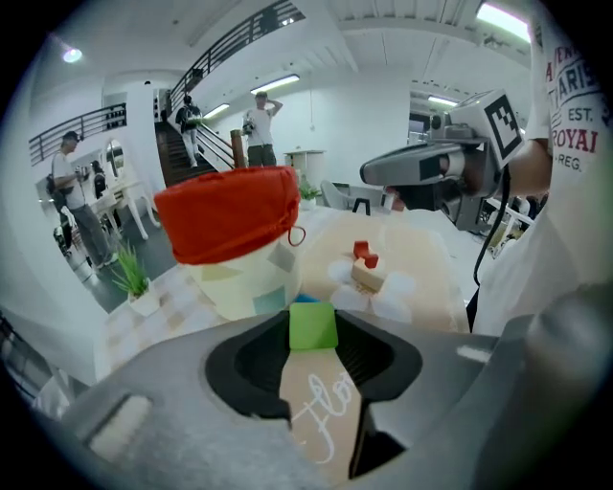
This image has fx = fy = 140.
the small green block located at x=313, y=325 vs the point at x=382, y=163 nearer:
the small green block located at x=313, y=325
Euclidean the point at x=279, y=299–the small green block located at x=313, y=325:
11cm
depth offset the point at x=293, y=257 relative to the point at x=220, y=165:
-267cm
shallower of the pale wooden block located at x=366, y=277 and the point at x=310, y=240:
the pale wooden block located at x=366, y=277
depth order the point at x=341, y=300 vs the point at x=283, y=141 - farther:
the point at x=283, y=141
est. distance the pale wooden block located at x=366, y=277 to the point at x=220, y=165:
388cm
